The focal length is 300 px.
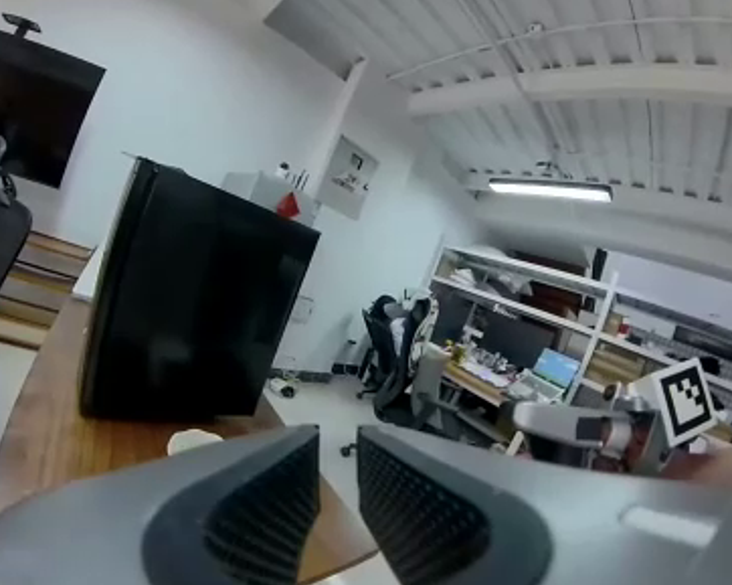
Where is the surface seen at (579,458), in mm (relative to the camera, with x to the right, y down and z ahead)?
(196, 150, 234)

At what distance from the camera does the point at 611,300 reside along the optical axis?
2.30 meters

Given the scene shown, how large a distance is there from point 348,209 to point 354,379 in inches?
71.88

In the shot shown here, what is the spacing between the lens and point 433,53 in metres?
1.95

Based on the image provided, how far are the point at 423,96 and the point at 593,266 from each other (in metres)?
4.43

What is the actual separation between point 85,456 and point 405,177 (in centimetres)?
298.1

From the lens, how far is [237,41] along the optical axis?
169.5cm

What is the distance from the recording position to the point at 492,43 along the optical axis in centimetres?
142.8

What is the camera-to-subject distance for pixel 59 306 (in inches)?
54.83

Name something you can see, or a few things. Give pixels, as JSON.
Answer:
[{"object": "cup", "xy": [195, 442]}]

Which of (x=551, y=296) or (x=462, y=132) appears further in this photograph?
(x=551, y=296)

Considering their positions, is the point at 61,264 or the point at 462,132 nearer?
the point at 61,264

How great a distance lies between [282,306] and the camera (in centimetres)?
62.3

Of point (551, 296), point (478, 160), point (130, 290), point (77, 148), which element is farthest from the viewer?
point (551, 296)

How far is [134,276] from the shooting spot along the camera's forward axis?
41.1 cm

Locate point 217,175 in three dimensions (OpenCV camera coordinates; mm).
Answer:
(-1038, -833, 1908)

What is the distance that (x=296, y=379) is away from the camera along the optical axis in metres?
2.58

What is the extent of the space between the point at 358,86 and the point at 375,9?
653 mm
